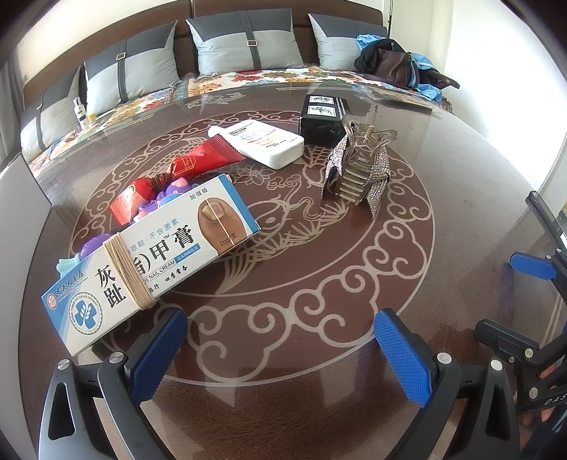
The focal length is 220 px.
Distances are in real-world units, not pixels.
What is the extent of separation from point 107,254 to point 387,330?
5.81 inches

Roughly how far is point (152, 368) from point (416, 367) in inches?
4.03

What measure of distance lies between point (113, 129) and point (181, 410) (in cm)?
50.7

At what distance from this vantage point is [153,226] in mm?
103

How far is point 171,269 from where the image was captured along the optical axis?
0.335ft

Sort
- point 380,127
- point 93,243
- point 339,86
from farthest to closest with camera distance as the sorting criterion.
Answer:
1. point 339,86
2. point 380,127
3. point 93,243

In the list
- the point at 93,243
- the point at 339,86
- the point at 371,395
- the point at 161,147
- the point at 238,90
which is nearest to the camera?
the point at 371,395

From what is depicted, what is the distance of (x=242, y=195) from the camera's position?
174mm

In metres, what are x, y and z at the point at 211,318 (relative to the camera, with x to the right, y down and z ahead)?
(-0.040, 0.048, 0.110)

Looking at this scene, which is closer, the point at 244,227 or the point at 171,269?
the point at 171,269

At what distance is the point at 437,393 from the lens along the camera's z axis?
4.1 cm

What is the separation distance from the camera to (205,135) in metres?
0.25

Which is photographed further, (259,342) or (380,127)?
(380,127)

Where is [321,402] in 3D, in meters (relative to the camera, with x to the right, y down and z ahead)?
(0.019, 0.083, 0.082)

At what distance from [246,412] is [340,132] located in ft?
0.79

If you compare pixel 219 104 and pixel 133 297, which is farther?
pixel 219 104

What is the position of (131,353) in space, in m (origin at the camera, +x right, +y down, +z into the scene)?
(-0.059, 0.047, 0.061)

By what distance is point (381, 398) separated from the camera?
0.08m

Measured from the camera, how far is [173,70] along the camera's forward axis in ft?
2.65

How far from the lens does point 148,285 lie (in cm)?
9.6

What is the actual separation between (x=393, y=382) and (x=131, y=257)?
0.15m

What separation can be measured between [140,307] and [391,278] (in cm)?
14.7

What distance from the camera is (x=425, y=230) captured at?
0.507 ft
